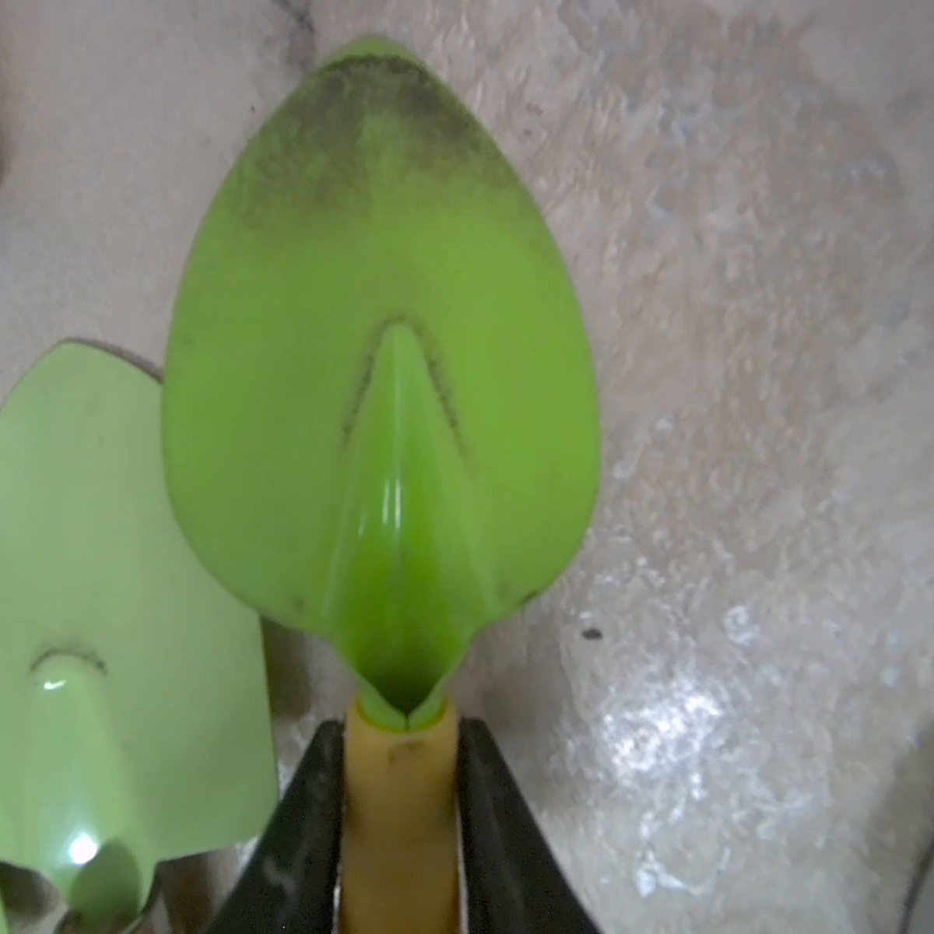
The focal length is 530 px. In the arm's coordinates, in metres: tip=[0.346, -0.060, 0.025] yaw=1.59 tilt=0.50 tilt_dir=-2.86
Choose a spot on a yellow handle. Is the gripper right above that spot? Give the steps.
Yellow handle: pixel (398, 877)
Spot straight below the gripper: (405, 762)
Offset right in the image ≈ 0.001 m
Offset up in the image ≈ -0.005 m
Image right, in the arm's axes = (cos(yaw), sin(yaw)) = (cos(1.59), sin(1.59)) = (-0.019, 1.000)
Image up, in the arm's axes = (-sin(yaw), cos(yaw)) = (-1.000, -0.019)
Move = offset right × image right + offset up × image up = 0.001 × (-0.019, 1.000) + (-0.005) × (-1.000, -0.019) = (0.005, 0.001) m
Goal = tip + move = (0.346, -0.060) + (0.005, 0.001) = (0.351, -0.059) m
Distance to move = √(0.005² + 0.001²) = 0.005 m
Lined up (within 0.02 m)? 0.005 < 0.02, so yes
